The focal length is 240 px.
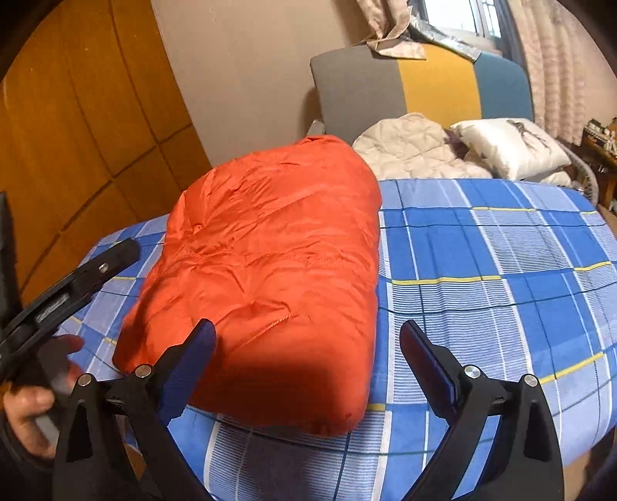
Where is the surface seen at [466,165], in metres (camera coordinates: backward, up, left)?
(-0.612, 0.302, -0.520)

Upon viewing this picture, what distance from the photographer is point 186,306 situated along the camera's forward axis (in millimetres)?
159

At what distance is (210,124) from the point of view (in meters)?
1.356

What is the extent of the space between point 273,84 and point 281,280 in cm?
142.1

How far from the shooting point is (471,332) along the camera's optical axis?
0.215 metres

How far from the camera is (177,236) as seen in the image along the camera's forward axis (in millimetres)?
232

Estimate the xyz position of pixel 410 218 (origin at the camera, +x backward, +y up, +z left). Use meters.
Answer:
(-0.369, 0.066, -0.171)

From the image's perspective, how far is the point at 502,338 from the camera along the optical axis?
0.195m

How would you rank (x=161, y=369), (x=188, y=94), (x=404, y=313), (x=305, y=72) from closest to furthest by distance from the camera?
(x=161, y=369) < (x=404, y=313) < (x=305, y=72) < (x=188, y=94)

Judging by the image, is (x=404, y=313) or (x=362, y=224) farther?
(x=404, y=313)

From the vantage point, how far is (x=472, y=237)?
31.1 centimetres

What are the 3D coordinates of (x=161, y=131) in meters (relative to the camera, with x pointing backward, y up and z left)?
(-1.084, 0.758, 0.882)

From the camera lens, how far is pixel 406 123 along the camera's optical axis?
2.466 ft

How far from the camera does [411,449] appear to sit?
0.147 m

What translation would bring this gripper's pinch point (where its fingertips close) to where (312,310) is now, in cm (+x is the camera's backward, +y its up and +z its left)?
(-1.7, 0.4, -0.1)

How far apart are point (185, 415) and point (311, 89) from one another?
147.1cm

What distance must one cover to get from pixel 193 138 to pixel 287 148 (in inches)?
59.16

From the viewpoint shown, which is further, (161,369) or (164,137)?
(164,137)

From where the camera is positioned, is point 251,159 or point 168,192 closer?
point 251,159

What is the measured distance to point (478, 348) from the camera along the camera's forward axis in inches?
7.81

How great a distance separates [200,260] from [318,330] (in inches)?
4.47

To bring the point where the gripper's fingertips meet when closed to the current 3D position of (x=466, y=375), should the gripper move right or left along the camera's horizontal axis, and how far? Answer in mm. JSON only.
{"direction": "right", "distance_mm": 55}

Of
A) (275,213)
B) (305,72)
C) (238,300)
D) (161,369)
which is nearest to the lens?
(161,369)

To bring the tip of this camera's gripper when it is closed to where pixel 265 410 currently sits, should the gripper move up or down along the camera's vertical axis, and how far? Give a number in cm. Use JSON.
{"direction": "down", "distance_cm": 5.4}

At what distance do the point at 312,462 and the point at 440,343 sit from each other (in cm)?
17.9

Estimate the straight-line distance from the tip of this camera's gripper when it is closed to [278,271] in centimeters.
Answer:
4.9

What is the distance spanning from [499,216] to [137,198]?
1.440 m
